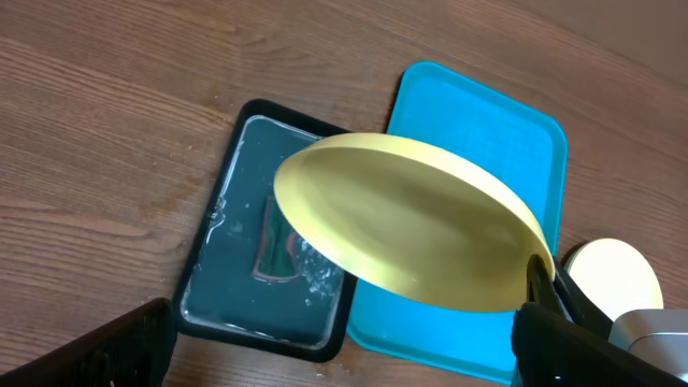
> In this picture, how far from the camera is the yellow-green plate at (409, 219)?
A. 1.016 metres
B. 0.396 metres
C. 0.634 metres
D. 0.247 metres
D. 0.247 metres
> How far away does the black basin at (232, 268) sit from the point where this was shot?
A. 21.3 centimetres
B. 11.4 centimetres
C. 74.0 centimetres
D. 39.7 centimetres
D. 39.7 centimetres
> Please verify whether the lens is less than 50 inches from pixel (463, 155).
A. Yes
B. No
A. Yes
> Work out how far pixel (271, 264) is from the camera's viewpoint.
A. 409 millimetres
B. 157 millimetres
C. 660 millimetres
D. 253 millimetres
A. 409 millimetres
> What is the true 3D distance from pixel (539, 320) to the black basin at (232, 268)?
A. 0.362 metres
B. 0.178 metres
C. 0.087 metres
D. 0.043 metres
A. 0.362 metres
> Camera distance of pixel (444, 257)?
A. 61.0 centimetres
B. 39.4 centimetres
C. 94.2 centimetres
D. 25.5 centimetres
D. 25.5 centimetres
